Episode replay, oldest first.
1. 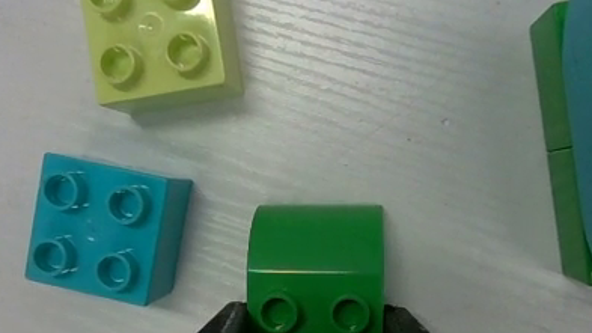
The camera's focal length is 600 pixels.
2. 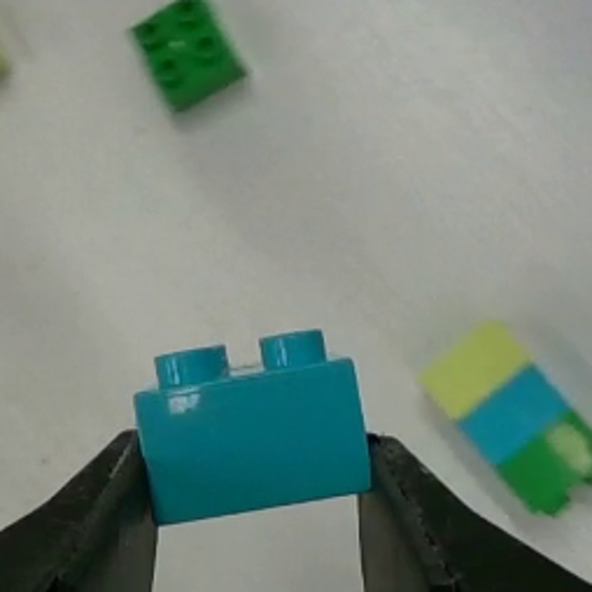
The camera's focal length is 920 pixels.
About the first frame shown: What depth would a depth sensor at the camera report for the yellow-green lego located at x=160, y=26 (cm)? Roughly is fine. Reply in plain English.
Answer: The yellow-green lego located at x=160, y=26 appears at a camera distance of 13 cm.
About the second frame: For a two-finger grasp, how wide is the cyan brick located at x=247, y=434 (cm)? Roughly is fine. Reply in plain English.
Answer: In reality, the cyan brick located at x=247, y=434 is 2 cm wide.
